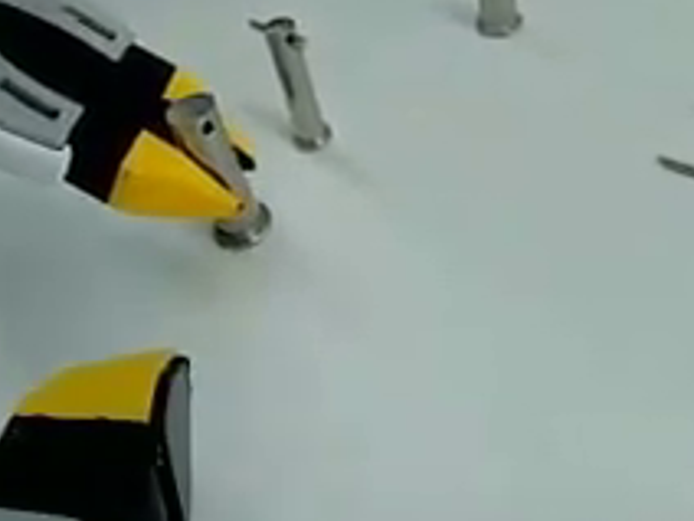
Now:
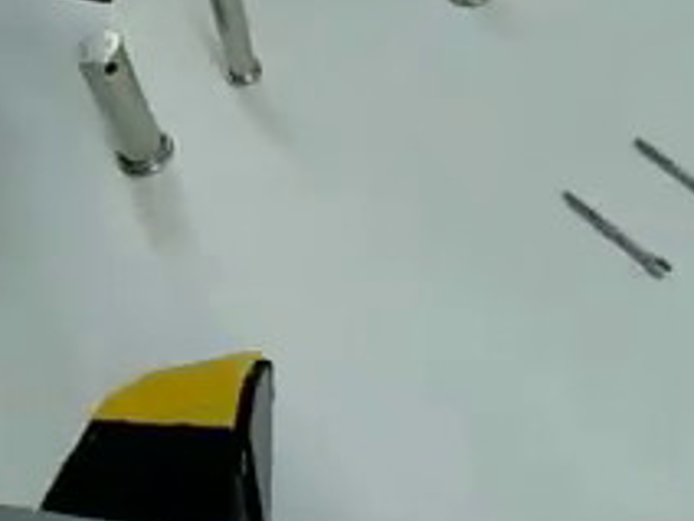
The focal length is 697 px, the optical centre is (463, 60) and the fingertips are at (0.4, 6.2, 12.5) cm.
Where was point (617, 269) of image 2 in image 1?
out of view
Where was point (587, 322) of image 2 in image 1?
out of view
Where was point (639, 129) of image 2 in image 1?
out of view
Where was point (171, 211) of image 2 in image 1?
[286, 272]
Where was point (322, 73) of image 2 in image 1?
[388, 125]
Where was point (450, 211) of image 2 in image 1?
[559, 201]
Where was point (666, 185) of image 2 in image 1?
out of view
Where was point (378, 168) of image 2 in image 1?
[477, 185]
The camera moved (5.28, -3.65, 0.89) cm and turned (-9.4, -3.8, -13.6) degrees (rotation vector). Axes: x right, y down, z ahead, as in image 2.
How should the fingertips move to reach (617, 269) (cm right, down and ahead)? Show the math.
Match in image 1: out of view, so can't triangulate
Depth: about 24.7 cm
Right of the camera: about 5.8 cm
Down from the camera: about 7.8 cm
From the fingertips = (right, down, depth) - fingertips = (5.8, 7.8, 24.7) - (0.4, 6.2, 12.5) = (5.4, 1.6, 12.2) cm
Is that point where the fingertips would close? no
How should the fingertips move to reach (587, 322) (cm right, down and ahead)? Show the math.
Match in image 1: out of view, so can't triangulate
Depth: about 23.1 cm
Right of the camera: about 4.4 cm
Down from the camera: about 9.3 cm
From the fingertips = (right, down, depth) - fingertips = (4.4, 9.3, 23.1) - (0.4, 6.2, 12.5) = (4.0, 3.1, 10.6) cm
Is that point where the fingertips would close? no
